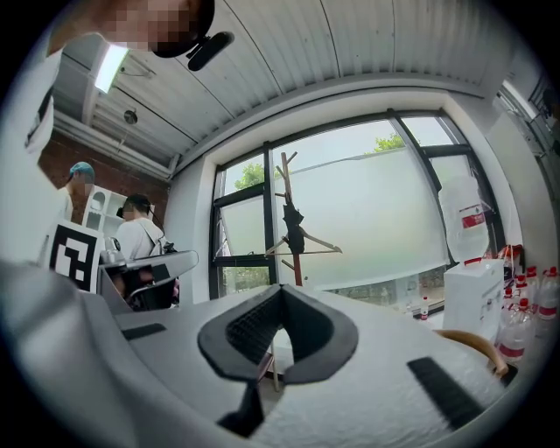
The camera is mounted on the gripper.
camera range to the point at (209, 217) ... 1.70 m
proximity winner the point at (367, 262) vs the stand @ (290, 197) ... the stand @ (290, 197)
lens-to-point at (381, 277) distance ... 0.93 m
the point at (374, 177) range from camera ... 1.09 m
